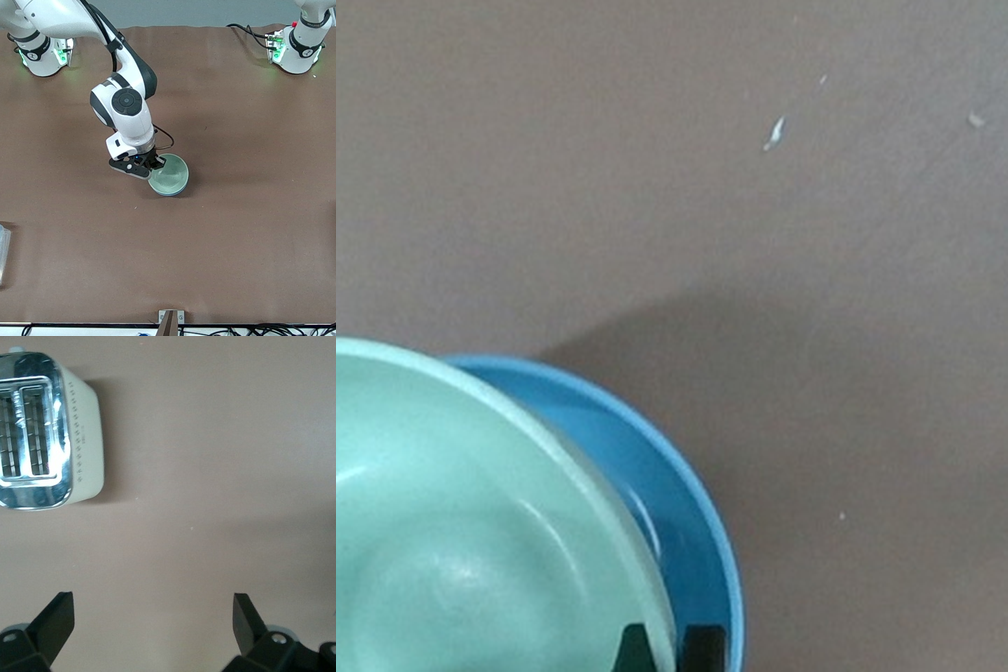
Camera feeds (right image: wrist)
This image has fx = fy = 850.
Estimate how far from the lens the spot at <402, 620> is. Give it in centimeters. 20.0
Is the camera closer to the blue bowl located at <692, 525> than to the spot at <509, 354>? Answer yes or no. Yes.
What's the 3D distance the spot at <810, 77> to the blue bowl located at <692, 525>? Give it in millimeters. 134
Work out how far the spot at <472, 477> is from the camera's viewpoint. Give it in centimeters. 19.2
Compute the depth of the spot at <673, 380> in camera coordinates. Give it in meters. 0.258
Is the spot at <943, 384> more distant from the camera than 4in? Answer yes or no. Yes.
